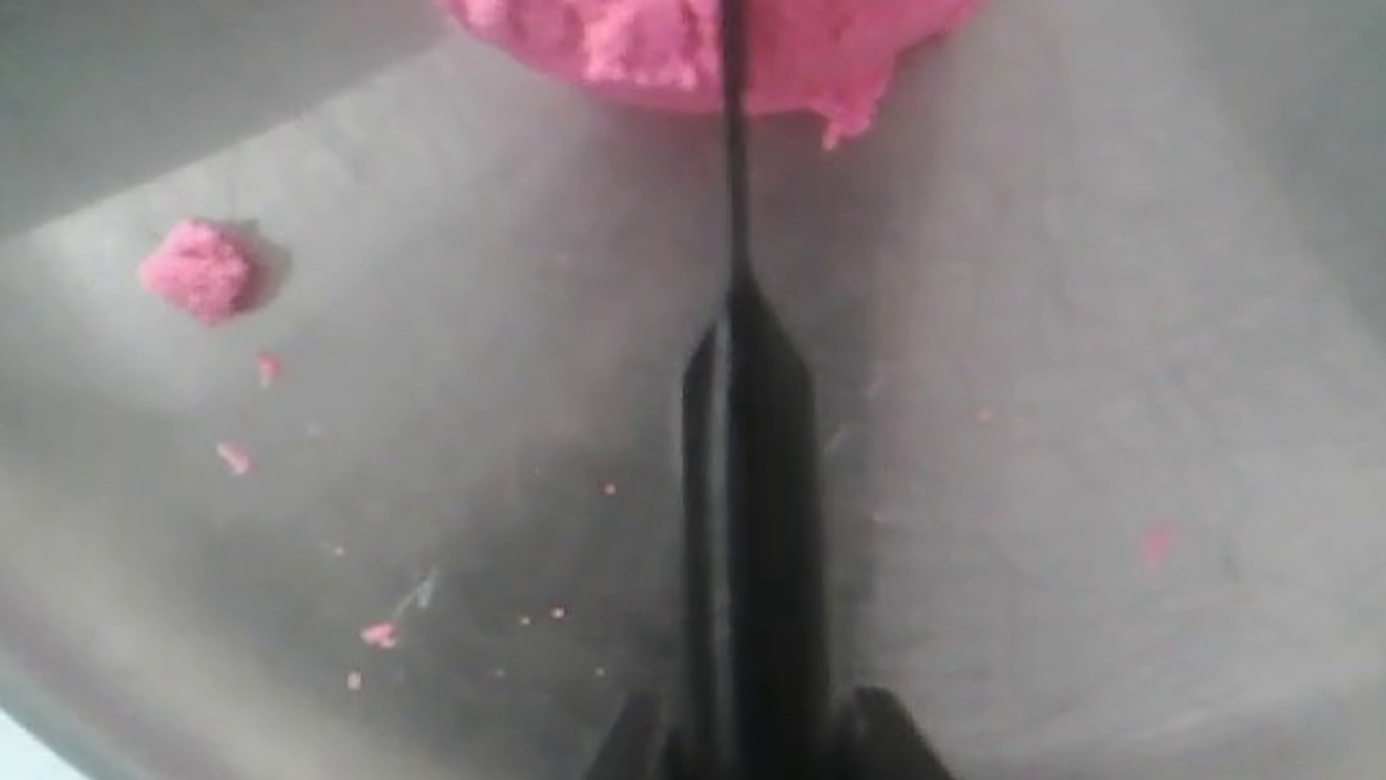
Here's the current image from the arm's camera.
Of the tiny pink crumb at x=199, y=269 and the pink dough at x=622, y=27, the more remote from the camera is the tiny pink crumb.
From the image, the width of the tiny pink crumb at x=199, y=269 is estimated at 1 cm.
